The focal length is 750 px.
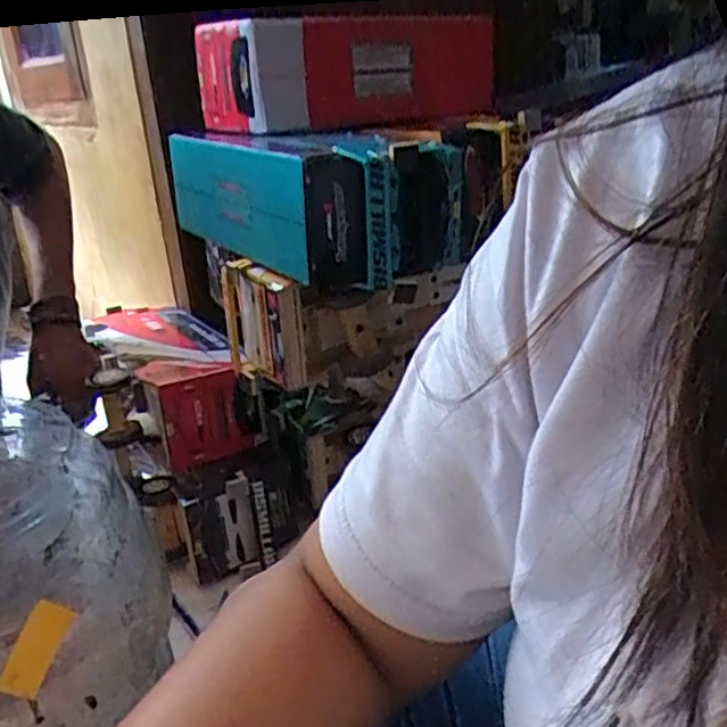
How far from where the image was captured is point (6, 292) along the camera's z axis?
871 millimetres

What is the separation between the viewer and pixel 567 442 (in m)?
0.231

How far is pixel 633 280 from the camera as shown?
211 millimetres

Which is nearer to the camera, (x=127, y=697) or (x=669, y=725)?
(x=669, y=725)

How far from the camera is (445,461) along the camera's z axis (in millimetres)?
276

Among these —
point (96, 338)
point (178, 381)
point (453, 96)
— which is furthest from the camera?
point (96, 338)

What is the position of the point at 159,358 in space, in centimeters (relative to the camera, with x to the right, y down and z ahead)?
(-24.6, -0.5, 90.3)

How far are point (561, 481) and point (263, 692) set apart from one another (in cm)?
14.5

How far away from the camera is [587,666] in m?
0.236

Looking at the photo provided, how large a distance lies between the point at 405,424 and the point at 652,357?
0.108 m

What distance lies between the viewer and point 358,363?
764mm

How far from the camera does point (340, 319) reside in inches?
27.93

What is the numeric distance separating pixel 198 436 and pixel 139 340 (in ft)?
0.703

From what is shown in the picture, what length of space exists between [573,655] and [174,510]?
0.662 metres

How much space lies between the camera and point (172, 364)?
888 millimetres

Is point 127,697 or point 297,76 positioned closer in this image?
point 127,697

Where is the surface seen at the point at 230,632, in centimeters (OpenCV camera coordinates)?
(-5.6, 11.2, 31.2)

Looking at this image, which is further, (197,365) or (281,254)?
(197,365)

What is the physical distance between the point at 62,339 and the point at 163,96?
0.349m

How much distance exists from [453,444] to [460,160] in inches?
17.21

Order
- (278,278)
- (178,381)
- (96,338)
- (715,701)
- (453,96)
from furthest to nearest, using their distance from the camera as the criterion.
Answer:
(96,338) > (453,96) > (178,381) > (278,278) > (715,701)

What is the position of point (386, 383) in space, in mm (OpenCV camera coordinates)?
(28, 25, 923)

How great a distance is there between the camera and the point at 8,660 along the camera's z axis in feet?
1.108
